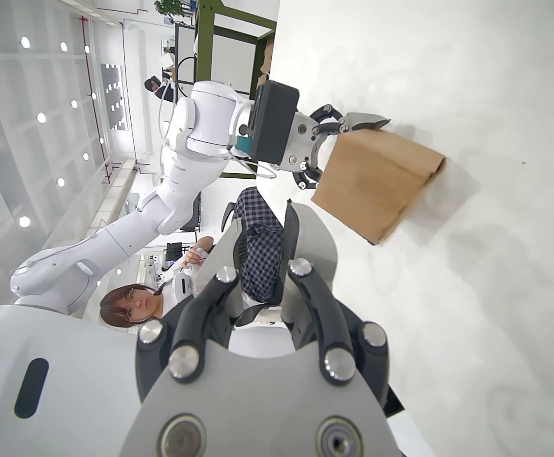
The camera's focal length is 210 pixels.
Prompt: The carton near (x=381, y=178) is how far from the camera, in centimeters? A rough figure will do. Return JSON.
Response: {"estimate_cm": 17}

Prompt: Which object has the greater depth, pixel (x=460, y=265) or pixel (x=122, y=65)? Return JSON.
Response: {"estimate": "pixel (x=122, y=65)"}

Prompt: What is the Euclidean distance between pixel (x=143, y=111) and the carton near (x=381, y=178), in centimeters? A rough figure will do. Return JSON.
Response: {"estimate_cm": 709}

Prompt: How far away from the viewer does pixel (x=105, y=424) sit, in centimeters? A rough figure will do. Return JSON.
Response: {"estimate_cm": 23}

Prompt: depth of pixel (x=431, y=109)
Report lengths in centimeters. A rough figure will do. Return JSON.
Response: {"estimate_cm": 20}

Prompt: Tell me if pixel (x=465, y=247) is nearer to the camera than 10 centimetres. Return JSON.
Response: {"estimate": false}

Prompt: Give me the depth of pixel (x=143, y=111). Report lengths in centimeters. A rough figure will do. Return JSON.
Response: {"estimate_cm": 556}

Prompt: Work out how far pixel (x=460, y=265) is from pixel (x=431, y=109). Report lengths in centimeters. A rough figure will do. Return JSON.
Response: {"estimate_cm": 16}

